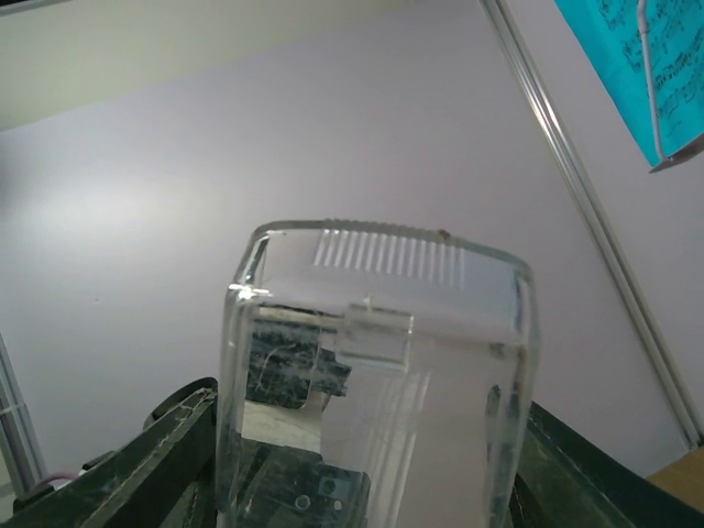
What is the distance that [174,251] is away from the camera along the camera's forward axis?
70.8cm

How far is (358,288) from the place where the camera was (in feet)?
0.22

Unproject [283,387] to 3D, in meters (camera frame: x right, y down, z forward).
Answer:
(-0.012, 0.020, 0.070)

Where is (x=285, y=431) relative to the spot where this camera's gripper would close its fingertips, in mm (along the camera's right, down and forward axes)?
(-12, -5, -24)

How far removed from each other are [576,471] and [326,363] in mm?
40

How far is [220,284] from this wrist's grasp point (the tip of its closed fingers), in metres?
0.65

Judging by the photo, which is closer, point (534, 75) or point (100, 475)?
point (100, 475)

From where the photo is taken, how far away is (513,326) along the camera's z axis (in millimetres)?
64

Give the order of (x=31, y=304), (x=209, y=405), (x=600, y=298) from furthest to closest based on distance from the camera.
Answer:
(x=600, y=298)
(x=31, y=304)
(x=209, y=405)

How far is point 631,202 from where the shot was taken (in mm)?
716

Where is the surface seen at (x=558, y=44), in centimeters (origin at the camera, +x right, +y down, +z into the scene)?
(35.6, -38.5, 74.2)

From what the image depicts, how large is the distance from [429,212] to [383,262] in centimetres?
71.2

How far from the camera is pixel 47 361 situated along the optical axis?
67.0 cm

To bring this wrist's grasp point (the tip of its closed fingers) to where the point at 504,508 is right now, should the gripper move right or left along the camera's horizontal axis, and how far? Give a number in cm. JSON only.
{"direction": "right", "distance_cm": 2.6}

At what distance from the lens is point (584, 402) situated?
0.75 m

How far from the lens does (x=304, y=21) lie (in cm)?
79.6

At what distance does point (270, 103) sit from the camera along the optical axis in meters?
0.76

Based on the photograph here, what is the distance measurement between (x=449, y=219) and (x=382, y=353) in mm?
725

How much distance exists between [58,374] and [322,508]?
2.502 ft

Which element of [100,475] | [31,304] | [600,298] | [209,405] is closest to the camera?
[100,475]

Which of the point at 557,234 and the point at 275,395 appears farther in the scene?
the point at 557,234

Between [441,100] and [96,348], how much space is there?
73.2 centimetres

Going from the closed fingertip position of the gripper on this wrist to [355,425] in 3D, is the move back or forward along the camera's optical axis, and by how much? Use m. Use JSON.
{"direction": "back", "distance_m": 0.025}

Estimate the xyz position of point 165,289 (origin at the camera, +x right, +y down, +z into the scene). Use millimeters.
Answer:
(-306, 39, 698)

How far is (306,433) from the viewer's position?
7.2 cm

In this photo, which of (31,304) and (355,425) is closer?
(355,425)

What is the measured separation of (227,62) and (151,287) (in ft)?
1.38
